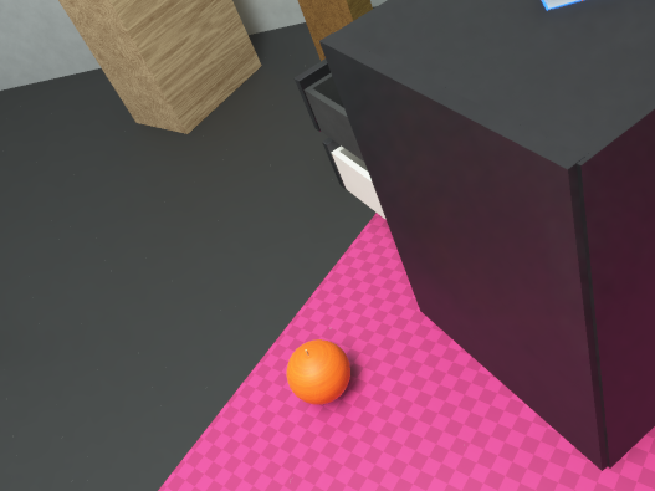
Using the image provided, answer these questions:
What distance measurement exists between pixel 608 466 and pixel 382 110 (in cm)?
42.5

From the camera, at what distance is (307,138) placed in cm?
244.2

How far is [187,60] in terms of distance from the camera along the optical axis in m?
2.635

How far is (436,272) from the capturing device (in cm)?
74.5

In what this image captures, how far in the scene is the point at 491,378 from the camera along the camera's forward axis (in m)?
0.796

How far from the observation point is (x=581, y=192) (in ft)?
1.397

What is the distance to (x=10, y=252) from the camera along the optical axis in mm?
2538

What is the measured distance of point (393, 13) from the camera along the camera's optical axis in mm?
623

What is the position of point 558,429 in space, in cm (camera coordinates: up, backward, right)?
(-19.6, -71.6, 24.6)

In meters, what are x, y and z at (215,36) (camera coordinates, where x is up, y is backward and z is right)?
(0.822, -2.710, -0.438)

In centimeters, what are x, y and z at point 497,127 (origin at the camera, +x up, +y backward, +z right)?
(8.1, -45.9, 11.7)

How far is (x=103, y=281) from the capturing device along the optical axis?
224.7 centimetres

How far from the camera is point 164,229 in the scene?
2.338m
